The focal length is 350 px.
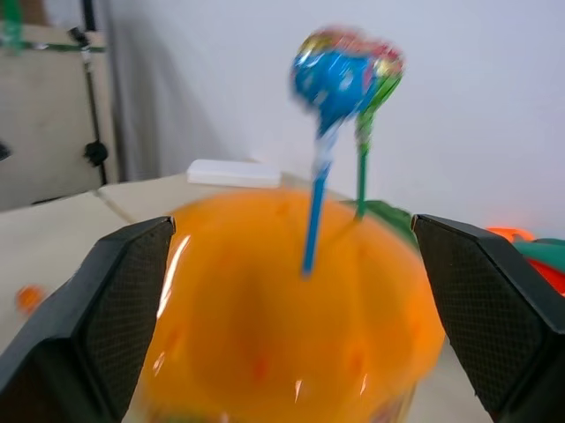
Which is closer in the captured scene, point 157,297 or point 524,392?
point 524,392

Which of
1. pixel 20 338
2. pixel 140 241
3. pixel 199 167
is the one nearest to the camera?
pixel 20 338

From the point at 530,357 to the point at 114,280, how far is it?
0.245 feet

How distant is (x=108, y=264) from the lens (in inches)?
2.61

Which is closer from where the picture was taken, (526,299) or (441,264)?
(526,299)

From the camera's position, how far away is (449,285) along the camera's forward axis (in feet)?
0.27

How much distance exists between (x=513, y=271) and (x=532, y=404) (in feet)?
0.07

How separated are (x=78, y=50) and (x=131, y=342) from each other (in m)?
1.04

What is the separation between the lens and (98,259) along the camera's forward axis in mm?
68

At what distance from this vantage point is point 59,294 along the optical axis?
6.1 centimetres

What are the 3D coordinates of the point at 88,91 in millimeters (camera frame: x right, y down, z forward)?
(-505, -320, 923)

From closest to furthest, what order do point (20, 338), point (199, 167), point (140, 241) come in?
point (20, 338)
point (140, 241)
point (199, 167)

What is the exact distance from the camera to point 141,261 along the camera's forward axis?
0.08 metres

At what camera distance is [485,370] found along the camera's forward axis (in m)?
0.07

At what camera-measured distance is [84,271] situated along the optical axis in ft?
0.21

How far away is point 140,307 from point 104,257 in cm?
1.5

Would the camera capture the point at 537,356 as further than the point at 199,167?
No

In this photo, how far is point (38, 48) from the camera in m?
0.83

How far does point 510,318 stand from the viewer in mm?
62

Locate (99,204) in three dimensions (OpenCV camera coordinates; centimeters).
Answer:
(-28.8, -1.1, 56.0)

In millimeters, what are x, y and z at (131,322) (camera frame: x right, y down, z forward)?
(-30, 23, 71)
